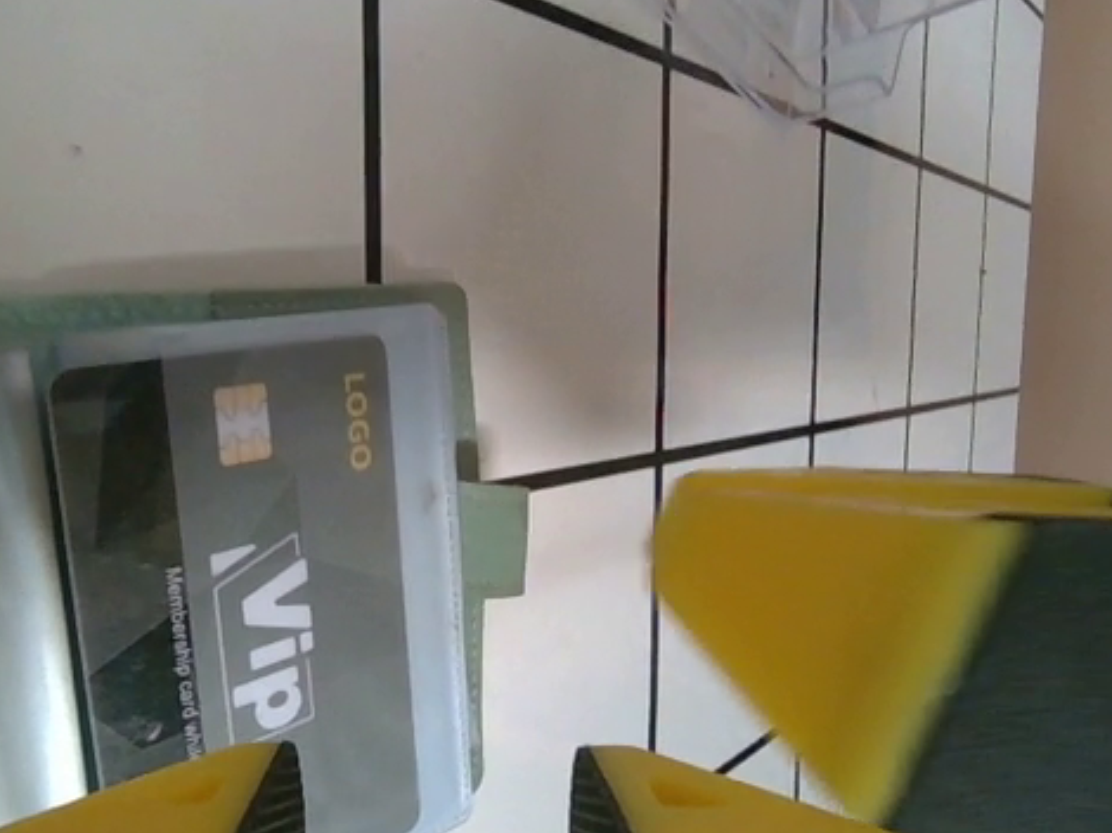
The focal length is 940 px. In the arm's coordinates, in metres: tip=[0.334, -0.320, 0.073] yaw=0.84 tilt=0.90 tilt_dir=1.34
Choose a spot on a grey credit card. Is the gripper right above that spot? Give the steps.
Grey credit card: pixel (225, 481)
Spot straight below the gripper: (157, 673)
Offset right in the image: about 0.011 m
Offset up in the image: about 0.026 m
Image right, in the arm's axes = (cos(yaw), sin(yaw)) = (cos(0.84), sin(0.84)) = (0.667, 0.745)
Image up, in the arm's axes = (-sin(yaw), cos(yaw)) = (-0.745, 0.667)
Move = offset right * image right + offset up * image up = 0.011 * (0.667, 0.745) + 0.026 * (-0.745, 0.667) = (-0.012, 0.026) m
Goal = tip + move = (0.334, -0.320) + (-0.012, 0.026) = (0.322, -0.294) m
Length of the move = sqrt((-0.012)^2 + 0.026^2) = 0.029 m
Lined up (within 0.02 m)? 0.029 >= 0.02, so no
